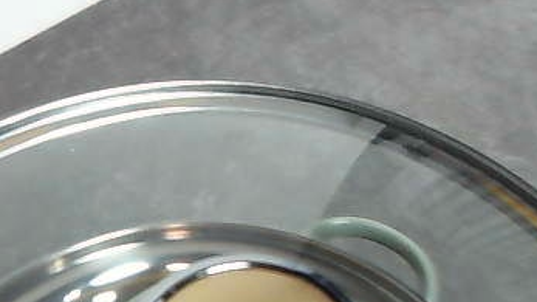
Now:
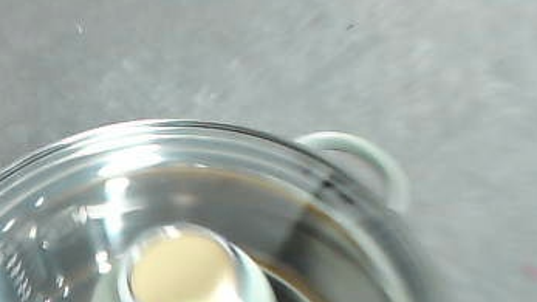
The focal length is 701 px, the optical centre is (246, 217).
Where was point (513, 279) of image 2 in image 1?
out of view
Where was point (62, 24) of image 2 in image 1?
hidden
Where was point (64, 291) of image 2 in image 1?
out of view
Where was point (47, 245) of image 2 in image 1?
out of view
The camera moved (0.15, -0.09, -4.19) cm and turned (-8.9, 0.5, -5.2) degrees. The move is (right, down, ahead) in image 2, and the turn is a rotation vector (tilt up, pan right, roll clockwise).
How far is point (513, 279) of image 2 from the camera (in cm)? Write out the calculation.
Same point in image 1: out of view, so can't triangulate
Depth by eye ≈ 49.4 cm
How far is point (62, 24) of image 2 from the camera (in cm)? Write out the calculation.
Same point in image 1: hidden, so can't triangulate
Depth by eye ≈ 60.5 cm
